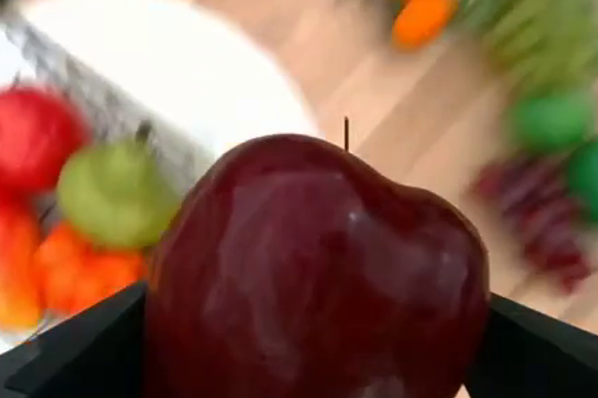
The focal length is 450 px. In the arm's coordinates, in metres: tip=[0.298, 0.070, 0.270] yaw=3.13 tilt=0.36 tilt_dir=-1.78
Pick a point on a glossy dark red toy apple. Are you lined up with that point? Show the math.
Glossy dark red toy apple: pixel (319, 301)
Spot straight below the gripper: (303, 296)
Gap right in the image ~ -0.003 m
Gap up in the image ~ 0.006 m
Image right, in the arm's axes = (cos(yaw), sin(yaw)) = (cos(3.13), sin(3.13)) = (-1.000, 0.012)
Image up, in the arm's axes = (-sin(yaw), cos(yaw)) = (-0.012, -1.000)
Move = gap right * image right + gap up * image up = -0.003 * (-1.000, 0.012) + 0.006 * (-0.012, -1.000) = (0.003, -0.006) m
New position = tip + move = (0.298, 0.070) + (0.003, -0.006) = (0.301, 0.064) m
Distance to move = sqrt(0.003**2 + (-0.006)**2) = 0.007 m
Lined up (within 0.02 m)? 0.007 < 0.02, so yes
